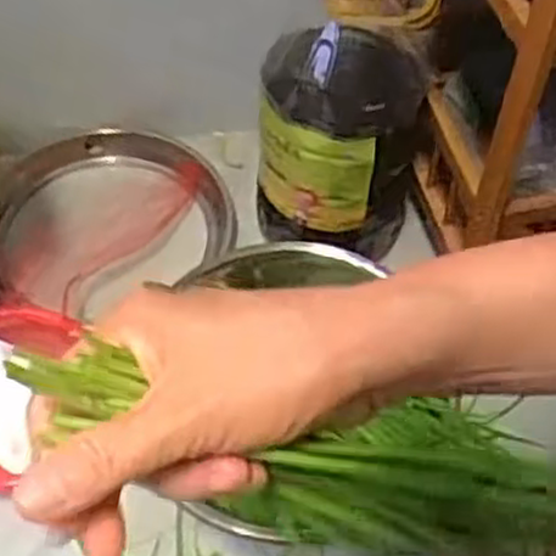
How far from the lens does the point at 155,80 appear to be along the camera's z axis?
1320mm

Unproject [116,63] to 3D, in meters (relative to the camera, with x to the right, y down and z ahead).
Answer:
(-0.229, -0.305, 1.279)

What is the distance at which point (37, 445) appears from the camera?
300mm

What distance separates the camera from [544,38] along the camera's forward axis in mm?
653

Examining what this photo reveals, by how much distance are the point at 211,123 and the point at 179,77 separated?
0.125 metres

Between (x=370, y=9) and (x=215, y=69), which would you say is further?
(x=215, y=69)

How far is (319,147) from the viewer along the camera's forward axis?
2.664 ft

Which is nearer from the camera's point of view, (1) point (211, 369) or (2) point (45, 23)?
(1) point (211, 369)

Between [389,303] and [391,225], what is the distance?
0.706 m

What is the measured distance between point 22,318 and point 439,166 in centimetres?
44.0

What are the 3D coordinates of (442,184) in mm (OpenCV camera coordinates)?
(173, -99, 940)

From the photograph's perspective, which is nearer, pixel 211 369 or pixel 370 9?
pixel 211 369

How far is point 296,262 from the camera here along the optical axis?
0.854 metres

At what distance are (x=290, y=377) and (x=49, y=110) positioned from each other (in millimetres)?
1169

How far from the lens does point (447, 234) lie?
0.864 meters

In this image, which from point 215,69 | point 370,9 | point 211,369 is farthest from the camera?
point 215,69

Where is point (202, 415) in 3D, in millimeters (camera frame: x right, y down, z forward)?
(-23, 42, 284)

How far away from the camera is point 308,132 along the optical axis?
0.803m

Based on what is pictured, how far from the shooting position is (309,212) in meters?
0.884

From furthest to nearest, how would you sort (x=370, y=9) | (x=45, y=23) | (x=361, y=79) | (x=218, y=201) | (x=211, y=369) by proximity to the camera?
(x=45, y=23) > (x=218, y=201) > (x=361, y=79) > (x=370, y=9) > (x=211, y=369)

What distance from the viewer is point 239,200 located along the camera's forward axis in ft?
3.454

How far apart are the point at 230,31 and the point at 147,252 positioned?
39.7 centimetres

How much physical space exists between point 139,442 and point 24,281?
2.250 feet
